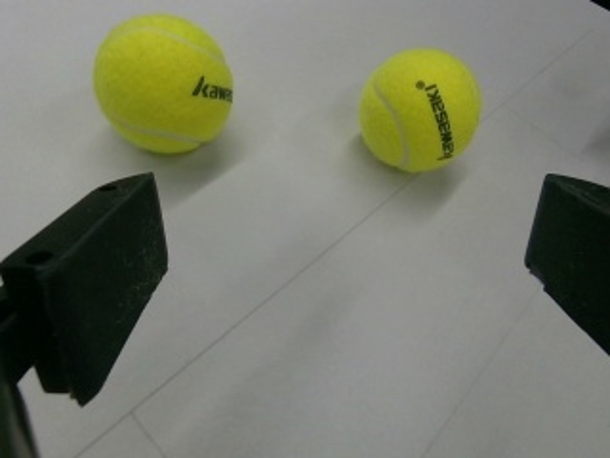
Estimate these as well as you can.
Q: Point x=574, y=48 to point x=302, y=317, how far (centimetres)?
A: 36.8 centimetres.
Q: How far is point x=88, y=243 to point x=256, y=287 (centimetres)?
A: 12.6 centimetres.
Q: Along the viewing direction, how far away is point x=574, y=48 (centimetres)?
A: 36.7 centimetres.
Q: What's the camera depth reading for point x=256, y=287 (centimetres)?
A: 19.3 centimetres.
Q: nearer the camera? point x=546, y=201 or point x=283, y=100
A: Point x=546, y=201.
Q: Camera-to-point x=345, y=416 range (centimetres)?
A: 16.7 centimetres.
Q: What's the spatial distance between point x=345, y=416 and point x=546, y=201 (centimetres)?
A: 12.0 centimetres.
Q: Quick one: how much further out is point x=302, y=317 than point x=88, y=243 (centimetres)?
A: 11.8 centimetres.
